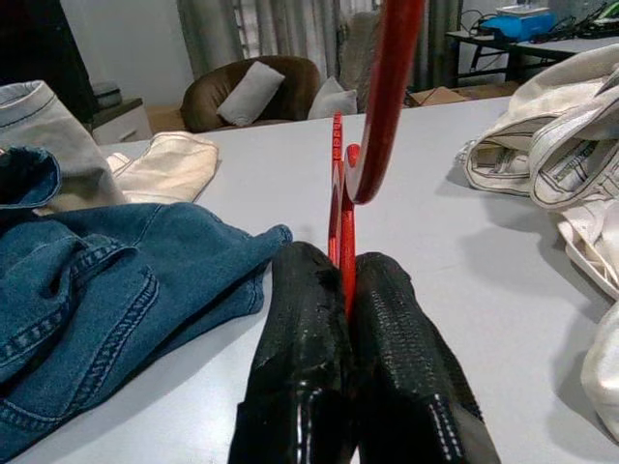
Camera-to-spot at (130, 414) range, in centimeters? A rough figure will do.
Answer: About 22 centimeters.
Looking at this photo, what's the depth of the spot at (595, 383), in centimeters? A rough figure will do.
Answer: Approximately 18 centimeters.
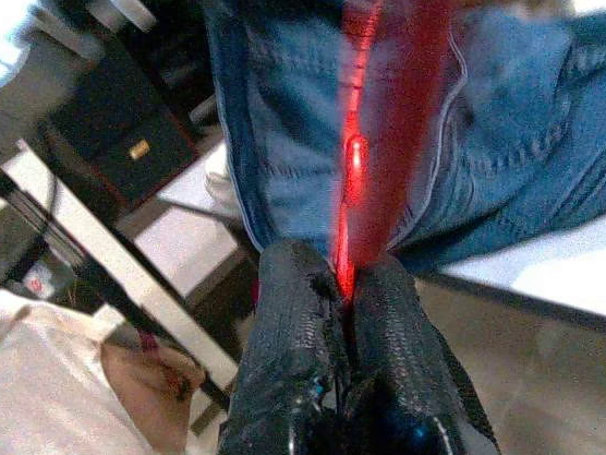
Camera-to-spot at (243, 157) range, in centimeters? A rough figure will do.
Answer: About 28 centimeters.
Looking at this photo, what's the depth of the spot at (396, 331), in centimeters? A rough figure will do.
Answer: Approximately 7 centimeters.
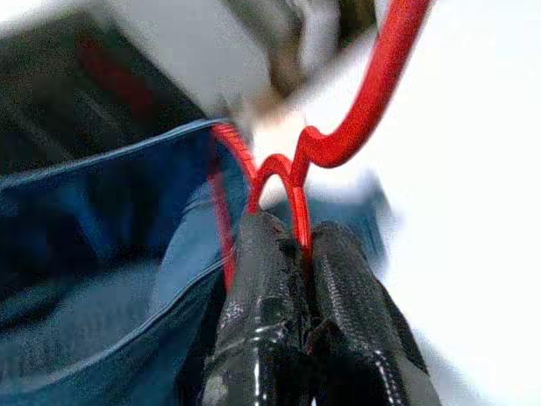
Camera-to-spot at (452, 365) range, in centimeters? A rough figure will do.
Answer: About 20 centimeters.
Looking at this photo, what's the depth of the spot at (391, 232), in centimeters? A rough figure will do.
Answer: Approximately 30 centimeters.
